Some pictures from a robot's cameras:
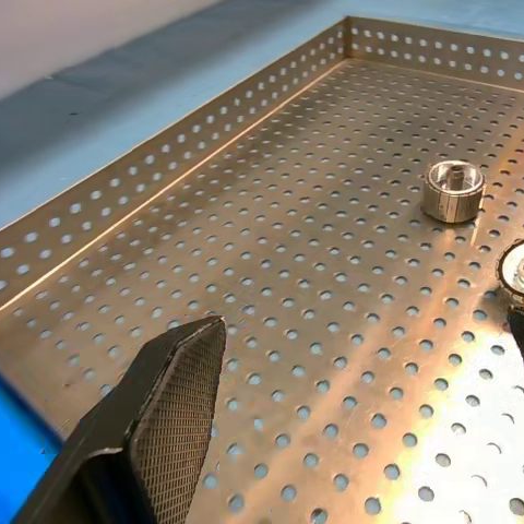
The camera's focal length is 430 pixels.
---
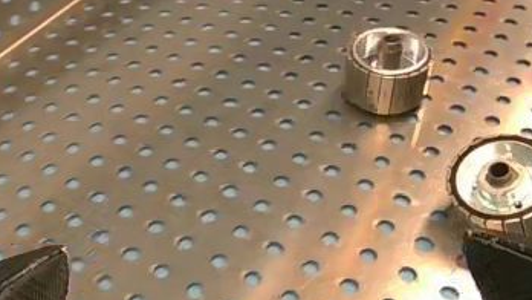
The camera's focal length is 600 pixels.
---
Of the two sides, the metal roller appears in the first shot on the right.
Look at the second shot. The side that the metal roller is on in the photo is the right.
